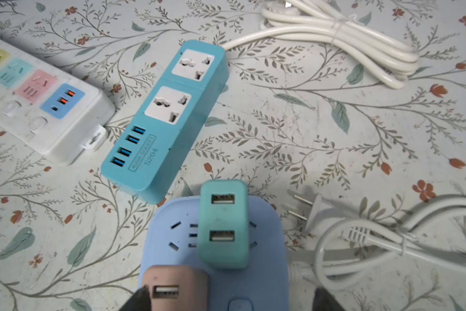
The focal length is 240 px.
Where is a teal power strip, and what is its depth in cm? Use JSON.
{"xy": [146, 157], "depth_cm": 19.6}
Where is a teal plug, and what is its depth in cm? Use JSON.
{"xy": [224, 199], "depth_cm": 12.8}
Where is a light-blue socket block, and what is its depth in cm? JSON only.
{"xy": [250, 292], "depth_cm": 13.9}
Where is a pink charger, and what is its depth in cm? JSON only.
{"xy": [177, 284], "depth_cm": 11.0}
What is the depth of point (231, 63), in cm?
27.5
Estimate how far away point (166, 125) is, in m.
0.208
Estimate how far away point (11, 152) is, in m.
0.252
